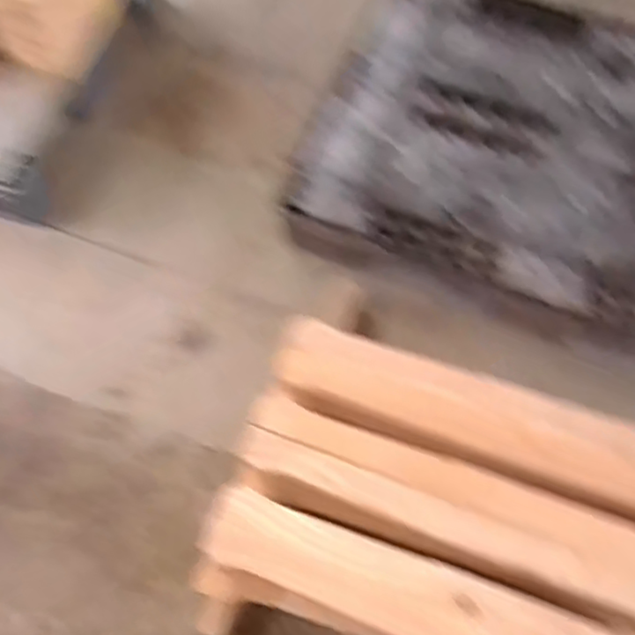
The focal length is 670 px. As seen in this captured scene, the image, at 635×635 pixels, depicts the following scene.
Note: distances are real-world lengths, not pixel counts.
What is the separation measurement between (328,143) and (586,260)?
64.4cm

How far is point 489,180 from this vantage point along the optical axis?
1.680 metres

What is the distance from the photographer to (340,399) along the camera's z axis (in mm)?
1106

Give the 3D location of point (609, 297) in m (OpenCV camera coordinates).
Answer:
(0.646, -0.037, 1.516)

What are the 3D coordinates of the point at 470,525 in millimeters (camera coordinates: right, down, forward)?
(241, 329, 1027)

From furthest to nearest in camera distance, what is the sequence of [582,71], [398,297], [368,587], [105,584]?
[582,71] → [398,297] → [105,584] → [368,587]

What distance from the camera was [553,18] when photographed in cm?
185.5

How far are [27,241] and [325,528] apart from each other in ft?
3.515

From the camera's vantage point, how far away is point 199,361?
4.872ft

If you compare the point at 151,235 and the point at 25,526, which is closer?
the point at 25,526

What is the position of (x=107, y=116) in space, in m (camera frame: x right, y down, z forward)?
(-0.549, -0.511, 1.864)

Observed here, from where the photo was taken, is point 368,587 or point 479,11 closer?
point 368,587

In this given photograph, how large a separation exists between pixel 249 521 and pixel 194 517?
44.3 centimetres

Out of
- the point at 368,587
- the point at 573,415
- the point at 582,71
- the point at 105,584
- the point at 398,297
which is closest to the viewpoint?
the point at 368,587

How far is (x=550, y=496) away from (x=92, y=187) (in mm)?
1270

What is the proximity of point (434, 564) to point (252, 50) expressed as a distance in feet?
5.188

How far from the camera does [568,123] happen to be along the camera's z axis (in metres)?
1.799

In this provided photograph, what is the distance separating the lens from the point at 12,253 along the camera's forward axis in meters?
1.635

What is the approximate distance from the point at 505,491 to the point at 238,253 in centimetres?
91.4

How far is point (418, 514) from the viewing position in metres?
1.036

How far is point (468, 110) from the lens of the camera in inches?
67.75

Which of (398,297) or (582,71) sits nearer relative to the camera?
(398,297)

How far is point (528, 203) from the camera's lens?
1.642 metres
